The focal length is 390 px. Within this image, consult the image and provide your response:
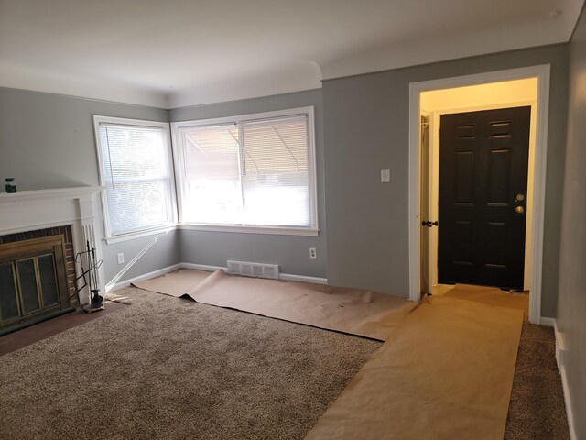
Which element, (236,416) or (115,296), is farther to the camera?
(115,296)

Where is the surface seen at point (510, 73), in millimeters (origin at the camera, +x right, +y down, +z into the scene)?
(1678, -1127, 3014)

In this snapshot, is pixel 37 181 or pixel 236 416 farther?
pixel 37 181

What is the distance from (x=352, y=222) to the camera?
3.85 metres

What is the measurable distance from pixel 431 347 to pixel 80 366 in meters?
2.51

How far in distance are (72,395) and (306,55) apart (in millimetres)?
3180

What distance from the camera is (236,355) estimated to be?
9.31 ft

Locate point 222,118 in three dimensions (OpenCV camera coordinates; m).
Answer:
(-0.84, -1.22, 4.70)

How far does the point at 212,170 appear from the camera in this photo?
4910mm

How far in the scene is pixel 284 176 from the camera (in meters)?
4.43

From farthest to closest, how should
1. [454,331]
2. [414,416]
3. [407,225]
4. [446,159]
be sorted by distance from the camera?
[446,159] → [407,225] → [454,331] → [414,416]

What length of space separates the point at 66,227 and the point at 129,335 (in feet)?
4.51

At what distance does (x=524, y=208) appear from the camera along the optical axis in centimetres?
392

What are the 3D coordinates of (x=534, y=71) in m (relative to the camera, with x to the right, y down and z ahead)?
(1.81, -1.12, 2.93)

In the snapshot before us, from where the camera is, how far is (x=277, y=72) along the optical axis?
4168 mm

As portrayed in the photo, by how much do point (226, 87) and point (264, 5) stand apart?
2.26m

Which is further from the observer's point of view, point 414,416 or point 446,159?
point 446,159

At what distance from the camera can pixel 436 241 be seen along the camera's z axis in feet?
14.3

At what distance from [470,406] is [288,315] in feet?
5.67

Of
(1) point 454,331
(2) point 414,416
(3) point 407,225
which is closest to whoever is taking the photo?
(2) point 414,416

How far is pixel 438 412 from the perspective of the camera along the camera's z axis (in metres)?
2.09

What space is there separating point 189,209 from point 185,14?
9.88 ft

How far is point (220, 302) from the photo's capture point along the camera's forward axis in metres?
3.95
